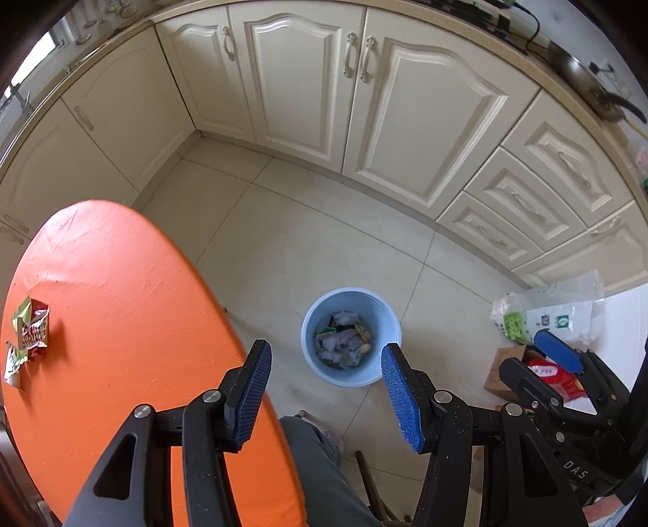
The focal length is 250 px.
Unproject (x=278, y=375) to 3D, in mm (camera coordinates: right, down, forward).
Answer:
(-141, 283, 732)

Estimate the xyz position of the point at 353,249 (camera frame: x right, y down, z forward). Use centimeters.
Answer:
(10.0, -11.5, 85.2)

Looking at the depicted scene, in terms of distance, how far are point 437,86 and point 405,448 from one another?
102.4cm

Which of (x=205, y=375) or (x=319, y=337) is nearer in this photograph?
(x=205, y=375)

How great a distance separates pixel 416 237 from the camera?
2.872 feet

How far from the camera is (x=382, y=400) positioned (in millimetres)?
728

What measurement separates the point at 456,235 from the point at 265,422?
90.8 cm

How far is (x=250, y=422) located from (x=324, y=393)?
71.2 cm

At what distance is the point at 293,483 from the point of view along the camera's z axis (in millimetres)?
116

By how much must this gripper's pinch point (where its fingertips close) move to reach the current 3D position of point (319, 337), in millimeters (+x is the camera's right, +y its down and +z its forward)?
(-14, 126, 603)

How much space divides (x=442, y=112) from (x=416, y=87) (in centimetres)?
8.4

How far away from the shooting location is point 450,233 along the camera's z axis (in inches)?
33.03

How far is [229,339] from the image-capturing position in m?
0.137

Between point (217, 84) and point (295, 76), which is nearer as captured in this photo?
point (295, 76)

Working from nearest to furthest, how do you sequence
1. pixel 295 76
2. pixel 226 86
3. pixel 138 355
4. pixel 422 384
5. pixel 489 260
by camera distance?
1. pixel 422 384
2. pixel 138 355
3. pixel 295 76
4. pixel 226 86
5. pixel 489 260

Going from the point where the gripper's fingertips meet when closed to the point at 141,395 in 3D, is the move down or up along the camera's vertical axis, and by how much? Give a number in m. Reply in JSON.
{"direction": "down", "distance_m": 0.040}

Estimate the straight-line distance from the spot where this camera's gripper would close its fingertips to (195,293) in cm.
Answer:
8.6

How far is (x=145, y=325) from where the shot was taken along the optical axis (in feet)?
0.444

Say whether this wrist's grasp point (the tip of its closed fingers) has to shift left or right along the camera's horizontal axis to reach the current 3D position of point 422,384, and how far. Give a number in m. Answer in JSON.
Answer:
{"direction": "right", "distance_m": 0.036}

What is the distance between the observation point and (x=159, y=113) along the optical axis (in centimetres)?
65.8

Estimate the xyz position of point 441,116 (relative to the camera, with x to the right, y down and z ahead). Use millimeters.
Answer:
(270, -385, 441)

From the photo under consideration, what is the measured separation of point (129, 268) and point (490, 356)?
1043mm

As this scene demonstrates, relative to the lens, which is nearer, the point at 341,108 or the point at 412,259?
the point at 341,108

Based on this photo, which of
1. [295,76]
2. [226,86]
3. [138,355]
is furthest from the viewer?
[226,86]

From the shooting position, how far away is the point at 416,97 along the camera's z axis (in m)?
0.429

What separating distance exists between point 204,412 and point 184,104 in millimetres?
1172

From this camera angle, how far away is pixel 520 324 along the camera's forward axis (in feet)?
2.230
